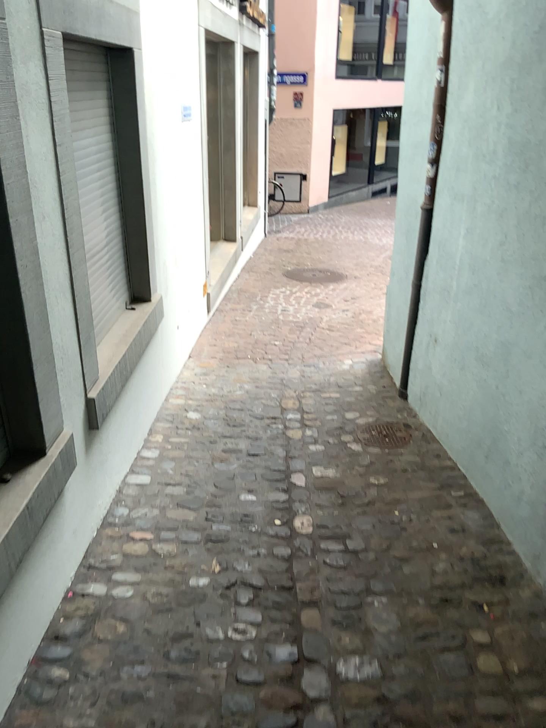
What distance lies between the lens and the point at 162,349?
3.34 m

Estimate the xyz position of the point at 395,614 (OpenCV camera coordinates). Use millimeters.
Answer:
(407, 852, 1995)

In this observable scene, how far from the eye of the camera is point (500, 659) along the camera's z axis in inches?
71.7

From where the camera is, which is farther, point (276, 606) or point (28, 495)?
point (276, 606)

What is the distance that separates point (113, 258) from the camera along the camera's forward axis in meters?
2.80

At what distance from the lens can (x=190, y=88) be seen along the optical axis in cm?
326

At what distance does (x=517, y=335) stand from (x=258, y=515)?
49.1 inches

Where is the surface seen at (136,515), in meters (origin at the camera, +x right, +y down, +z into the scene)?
(-0.55, 0.64, 2.45)

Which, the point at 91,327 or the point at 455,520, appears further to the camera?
the point at 455,520

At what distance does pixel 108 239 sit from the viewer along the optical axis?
2.71 metres

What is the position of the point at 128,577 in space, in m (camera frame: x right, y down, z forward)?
(-0.50, 0.77, 2.11)

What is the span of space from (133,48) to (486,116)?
61.1 inches

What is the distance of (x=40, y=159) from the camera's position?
1.70 m

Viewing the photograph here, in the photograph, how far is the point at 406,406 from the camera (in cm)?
352

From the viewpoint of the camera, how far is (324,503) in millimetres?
2607

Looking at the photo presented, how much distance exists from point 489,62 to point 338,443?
185 centimetres

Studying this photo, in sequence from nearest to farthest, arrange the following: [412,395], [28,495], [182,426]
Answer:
[28,495], [182,426], [412,395]

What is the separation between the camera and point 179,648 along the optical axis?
1826 mm

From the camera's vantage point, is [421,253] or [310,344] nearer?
[421,253]

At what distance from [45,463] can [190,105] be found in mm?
2264

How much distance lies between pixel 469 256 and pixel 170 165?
1603mm

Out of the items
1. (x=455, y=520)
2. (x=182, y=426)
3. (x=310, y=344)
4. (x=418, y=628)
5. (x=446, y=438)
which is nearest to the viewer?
(x=418, y=628)

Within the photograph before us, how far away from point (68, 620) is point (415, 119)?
2721 millimetres
